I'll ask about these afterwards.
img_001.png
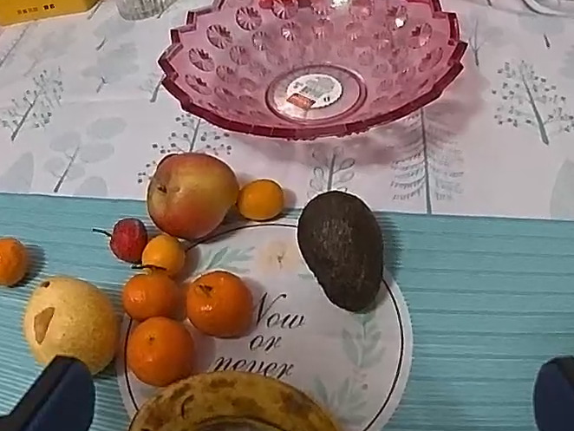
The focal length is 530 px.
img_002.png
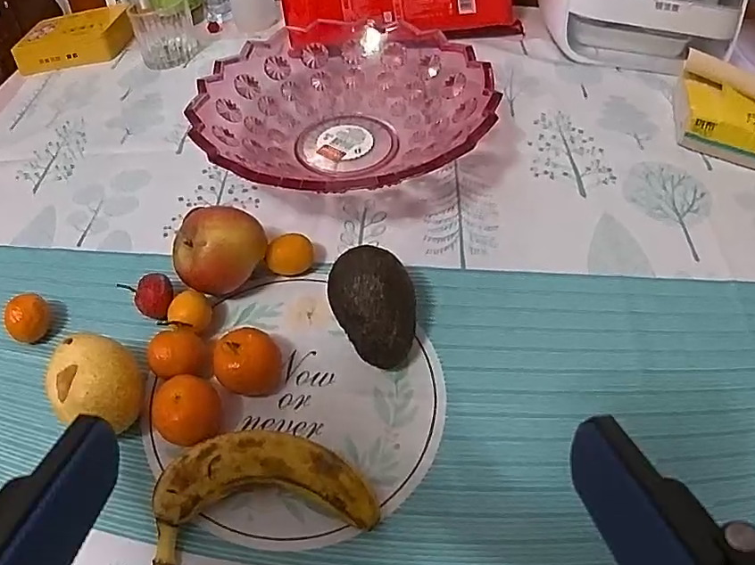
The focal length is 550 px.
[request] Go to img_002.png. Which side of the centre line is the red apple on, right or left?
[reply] Left.
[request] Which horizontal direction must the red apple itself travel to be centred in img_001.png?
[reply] Right.
